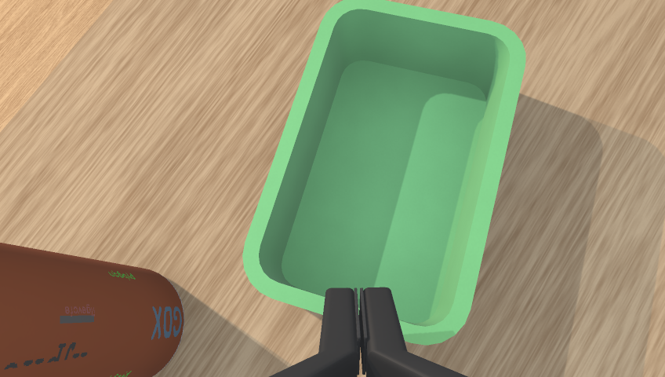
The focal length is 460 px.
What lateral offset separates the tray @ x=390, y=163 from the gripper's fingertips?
0.021 m right
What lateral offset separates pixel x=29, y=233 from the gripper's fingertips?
0.165 m left
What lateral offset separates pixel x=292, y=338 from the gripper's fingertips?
0.026 m left
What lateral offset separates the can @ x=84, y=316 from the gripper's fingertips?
0.086 m left
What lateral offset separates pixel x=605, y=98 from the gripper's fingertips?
0.128 m right
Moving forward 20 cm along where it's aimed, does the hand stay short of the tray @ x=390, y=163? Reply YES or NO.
NO
